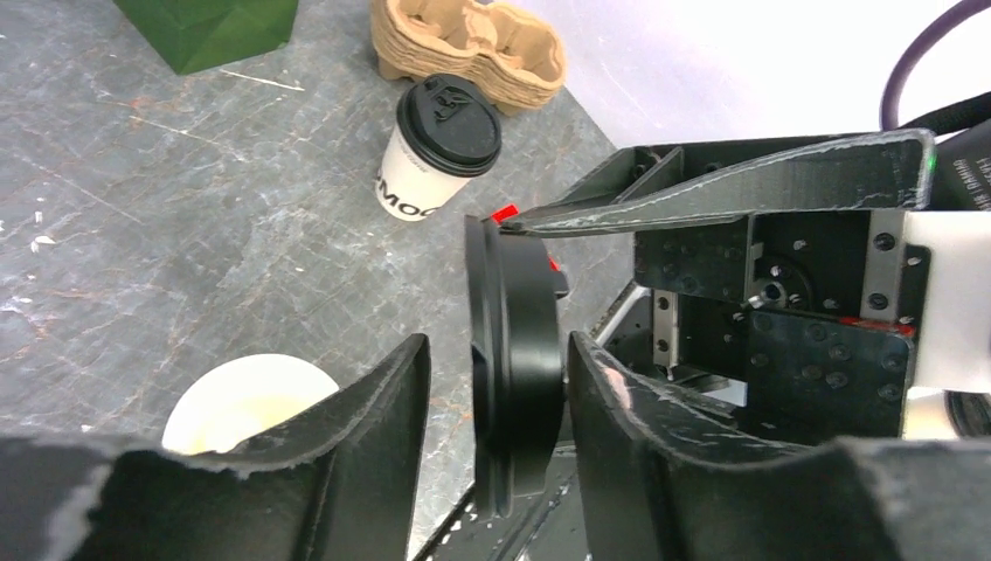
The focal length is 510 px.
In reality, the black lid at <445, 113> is 8 cm wide.
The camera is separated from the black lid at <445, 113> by 40 cm.
